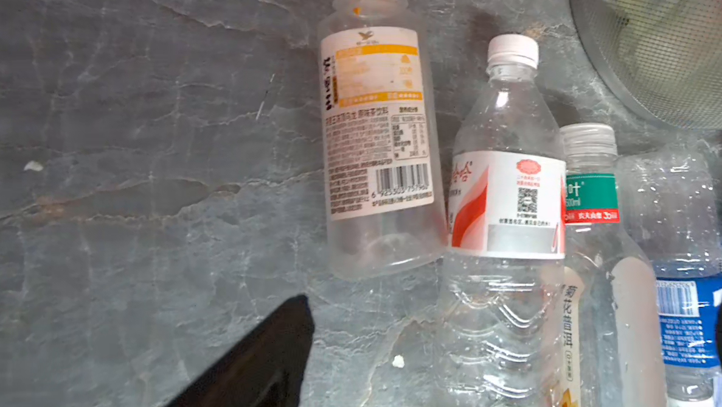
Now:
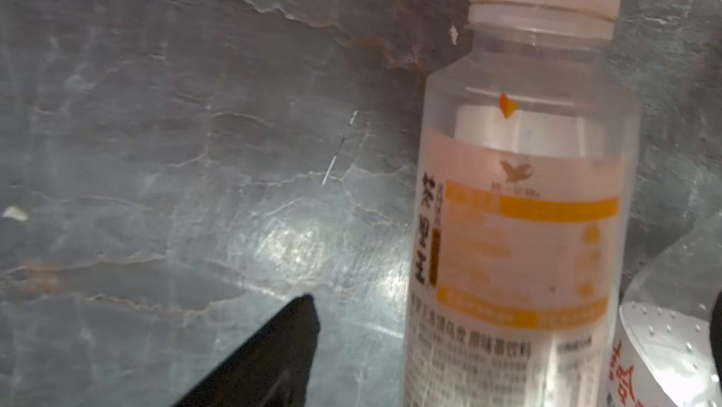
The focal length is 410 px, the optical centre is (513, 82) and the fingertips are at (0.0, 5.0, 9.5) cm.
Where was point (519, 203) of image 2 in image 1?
[370, 47]
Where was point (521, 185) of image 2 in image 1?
[369, 39]
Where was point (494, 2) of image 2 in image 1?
out of view
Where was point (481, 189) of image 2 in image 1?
[352, 47]
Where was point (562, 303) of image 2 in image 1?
[398, 88]
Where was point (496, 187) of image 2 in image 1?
[358, 43]
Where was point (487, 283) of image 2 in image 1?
[361, 86]
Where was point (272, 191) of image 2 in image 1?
[223, 127]
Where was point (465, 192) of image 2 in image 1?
[345, 52]
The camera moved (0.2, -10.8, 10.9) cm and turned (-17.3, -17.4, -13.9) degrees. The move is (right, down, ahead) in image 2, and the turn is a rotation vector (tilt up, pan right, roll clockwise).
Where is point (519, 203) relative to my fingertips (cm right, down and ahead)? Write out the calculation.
Same point in image 1: (370, 47)
Lens distortion: small
Without the rotation = (370, 47) rotated by (17.3, 17.4, 13.9) degrees = (522, -99)
Shift in y = -99 - 203 = -302 px
Pixels from centre = -99 - 82 = -181 px
Depth = (focal length · move down - pixels from centre · move ahead) / shift = (410 · (-10.8) - (-181) · 10.9) / (-302) = (-4428 - (-1972.9)) / (-302) = -2455.1 / (-302) = 8.1 cm
Right of the camera = (x - centre x) · depth / focal length = (519 - 513) · 8.1 / 410 = 0.1 cm
Down from the camera = (y - centre y) · depth / focal length = (203 - 82) · 8.1 / 410 = 2.4 cm
Offset = (right, down, depth) - fingertips = (0.1, 2.4, 8.1) - (0.0, 5.0, 9.5) = (0.1, -2.6, -1.4) cm
Between the fingers? no
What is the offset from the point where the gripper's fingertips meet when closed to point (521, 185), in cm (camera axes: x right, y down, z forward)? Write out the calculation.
Same point in image 1: (369, 39)
Lens distortion: small
Without the rotation = (369, 39) rotated by (17.3, 17.4, 13.9) degrees = (522, -108)
Shift in y = -108 - 185 = -293 px
Pixels from centre = -108 - 82 = -190 px
Depth = (focal length · move down - pixels from centre · move ahead) / shift = (410 · (-10.8) - (-190) · 10.9) / (-293) = (-4428 - (-2071)) / (-293) = -2357 / (-293) = 8.0 cm
Right of the camera = (x - centre x) · depth / focal length = (521 - 513) · 8.0 / 410 = 0.2 cm
Down from the camera = (y - centre y) · depth / focal length = (185 - 82) · 8.0 / 410 = 2.0 cm
Offset = (right, down, depth) - fingertips = (0.2, 2.0, 8.0) - (0.0, 5.0, 9.5) = (0.2, -3.0, -1.5) cm
Between the fingers? no
